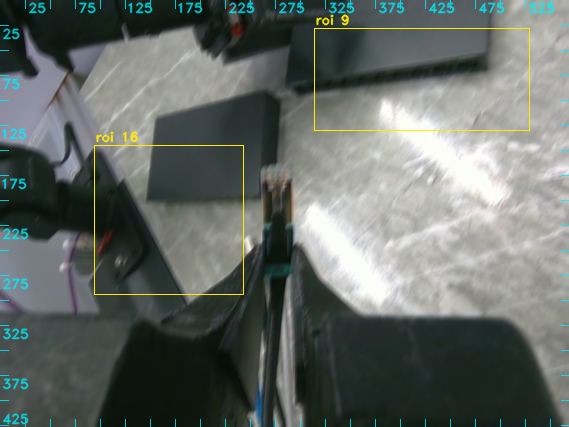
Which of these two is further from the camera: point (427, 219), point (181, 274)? point (181, 274)
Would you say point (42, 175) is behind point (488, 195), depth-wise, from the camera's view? Yes
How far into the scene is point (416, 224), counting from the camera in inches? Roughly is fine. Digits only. 10
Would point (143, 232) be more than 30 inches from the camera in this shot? No
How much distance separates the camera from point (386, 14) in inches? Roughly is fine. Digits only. 11
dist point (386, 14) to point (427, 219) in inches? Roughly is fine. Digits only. 6
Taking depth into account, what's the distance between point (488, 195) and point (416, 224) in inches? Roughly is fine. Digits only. 2
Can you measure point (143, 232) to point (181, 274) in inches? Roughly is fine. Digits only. 3
